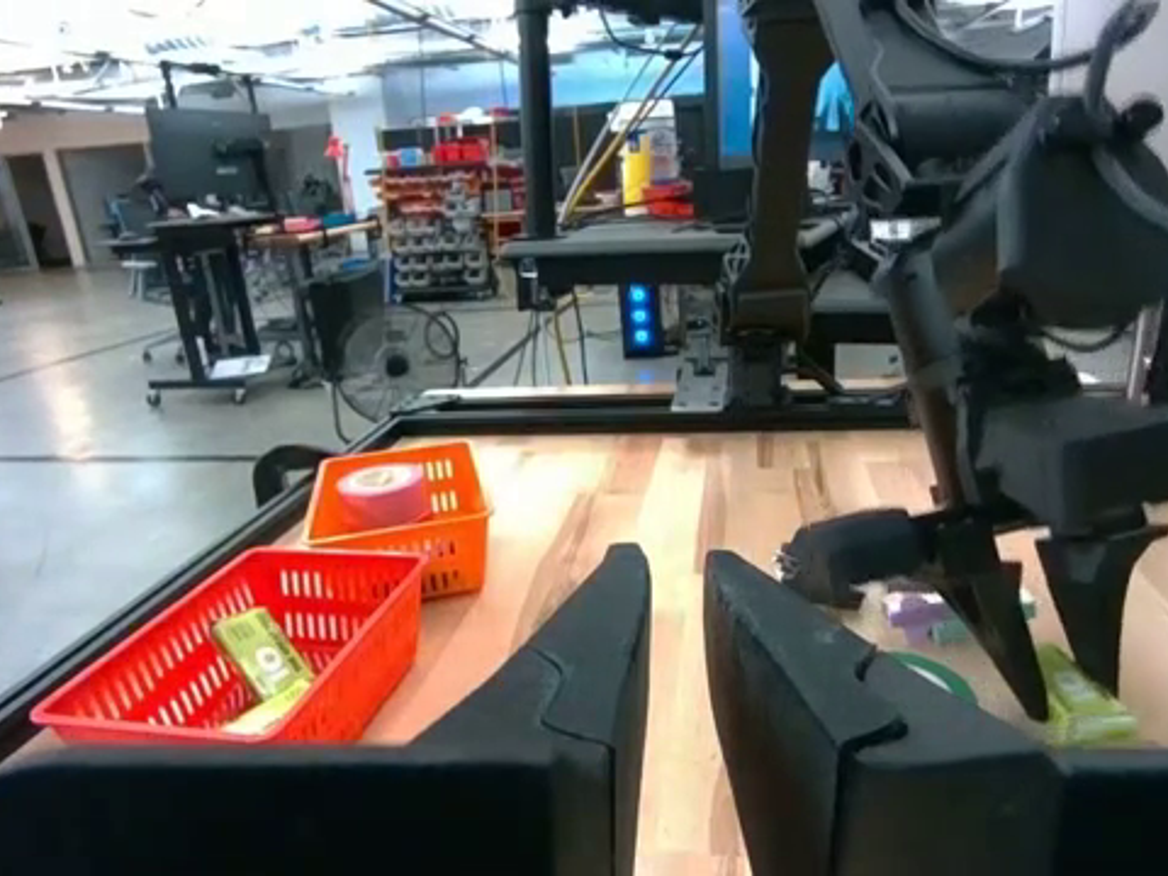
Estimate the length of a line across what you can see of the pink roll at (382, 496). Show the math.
Actual size ≈ 6.3 cm
Endpoints: (340, 503), (427, 489)
Size in pixels = sqrt((427 - 340)^2 + (503 - 489)^2) = 88 px
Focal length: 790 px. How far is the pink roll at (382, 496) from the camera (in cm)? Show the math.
Distance from the camera = focal length * actual size / size in pixels = 790 * 6.3 / 88 = 56.6 cm
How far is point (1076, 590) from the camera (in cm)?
33.1
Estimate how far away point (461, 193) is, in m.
4.415
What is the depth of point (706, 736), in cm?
40.7
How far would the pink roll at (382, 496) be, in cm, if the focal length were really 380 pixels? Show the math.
Distance from the camera = focal length * actual size / size in pixels = 380 * 6.3 / 88 = 27.2 cm
